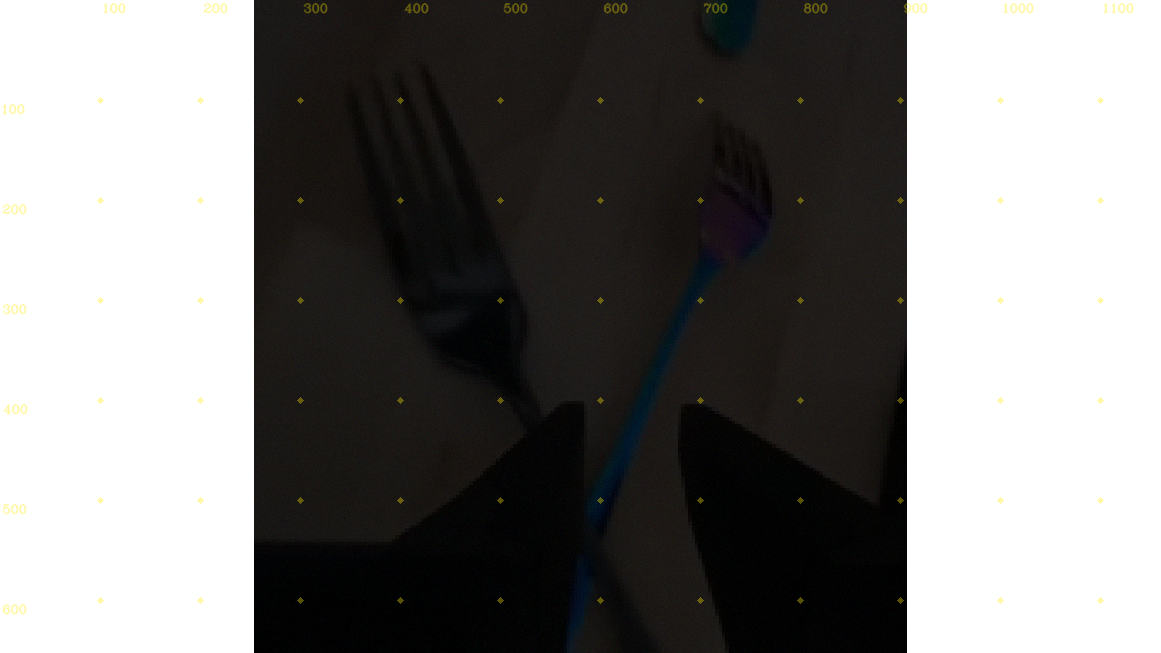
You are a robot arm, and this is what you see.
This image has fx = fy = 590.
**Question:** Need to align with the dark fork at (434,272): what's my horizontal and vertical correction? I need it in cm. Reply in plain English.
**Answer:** Just 4.5 centimetres to the left and 2.2 centimetres up.

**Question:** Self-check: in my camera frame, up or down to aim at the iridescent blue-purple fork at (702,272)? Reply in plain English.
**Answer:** I'd say up.

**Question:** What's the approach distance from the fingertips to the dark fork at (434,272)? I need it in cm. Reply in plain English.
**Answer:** That'd be 3.4 centimetres.

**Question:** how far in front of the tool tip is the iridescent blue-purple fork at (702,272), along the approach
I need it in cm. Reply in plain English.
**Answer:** Approx. 7.1 centimetres.

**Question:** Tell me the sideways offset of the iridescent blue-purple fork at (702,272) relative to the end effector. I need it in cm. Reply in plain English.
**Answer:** For the iridescent blue-purple fork at (702,272): 2.3 centimetres to the right.

